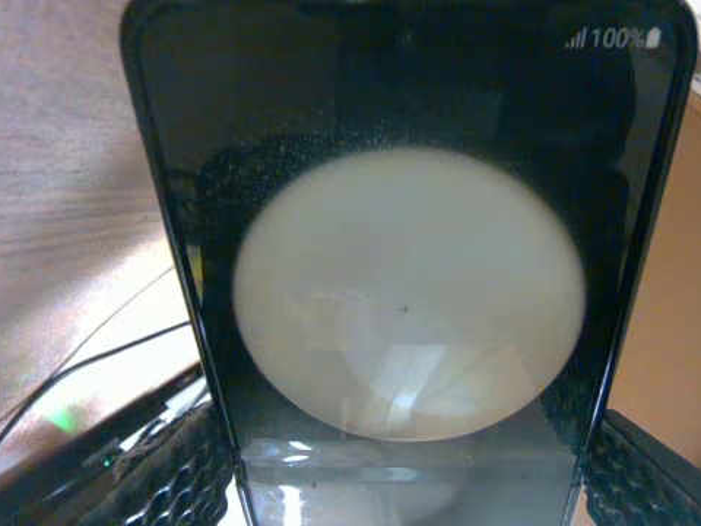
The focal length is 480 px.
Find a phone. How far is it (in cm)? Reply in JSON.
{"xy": [411, 148], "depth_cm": 6.7}
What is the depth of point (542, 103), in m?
0.06
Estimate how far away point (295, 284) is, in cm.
7.5
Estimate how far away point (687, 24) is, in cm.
5.9
